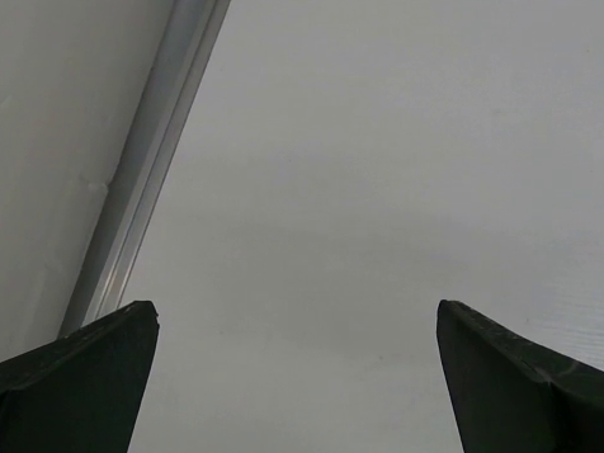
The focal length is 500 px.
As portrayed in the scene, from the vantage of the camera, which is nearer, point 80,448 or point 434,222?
point 80,448

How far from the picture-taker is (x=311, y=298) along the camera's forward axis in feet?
1.09

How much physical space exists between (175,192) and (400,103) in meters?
0.19

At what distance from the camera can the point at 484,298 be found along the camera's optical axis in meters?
0.30

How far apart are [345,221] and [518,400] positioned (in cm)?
26.6

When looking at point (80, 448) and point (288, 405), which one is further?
point (288, 405)

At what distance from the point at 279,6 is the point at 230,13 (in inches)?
1.88

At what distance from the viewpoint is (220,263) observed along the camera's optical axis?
36.1cm

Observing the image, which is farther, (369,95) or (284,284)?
(369,95)

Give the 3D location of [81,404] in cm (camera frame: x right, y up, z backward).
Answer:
(-4.6, -3.7, -10.1)

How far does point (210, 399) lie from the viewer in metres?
0.32

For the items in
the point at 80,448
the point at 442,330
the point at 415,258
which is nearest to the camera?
the point at 80,448

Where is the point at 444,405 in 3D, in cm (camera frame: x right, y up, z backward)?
(8.4, -10.5, -28.5)

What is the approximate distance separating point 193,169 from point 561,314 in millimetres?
284

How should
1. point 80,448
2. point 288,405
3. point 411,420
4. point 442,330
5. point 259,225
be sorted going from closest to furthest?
point 80,448, point 442,330, point 411,420, point 288,405, point 259,225

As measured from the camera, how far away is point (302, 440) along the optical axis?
0.29 meters

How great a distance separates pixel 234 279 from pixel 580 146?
0.25 m

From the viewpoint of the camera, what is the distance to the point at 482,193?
0.34 meters

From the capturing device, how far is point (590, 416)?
6.4 centimetres

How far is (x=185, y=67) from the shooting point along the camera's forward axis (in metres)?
0.46

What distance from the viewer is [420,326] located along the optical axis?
0.31 m

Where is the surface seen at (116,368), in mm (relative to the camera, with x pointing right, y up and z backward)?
(-45, -34, -119)

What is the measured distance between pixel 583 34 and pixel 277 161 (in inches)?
9.63
